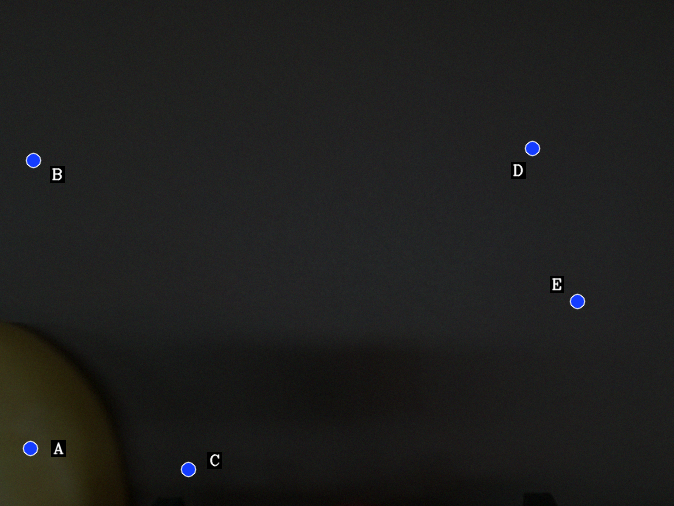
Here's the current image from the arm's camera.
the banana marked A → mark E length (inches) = 8
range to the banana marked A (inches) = 8
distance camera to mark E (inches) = 9
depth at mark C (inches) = 9
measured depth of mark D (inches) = 9
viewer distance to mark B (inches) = 9
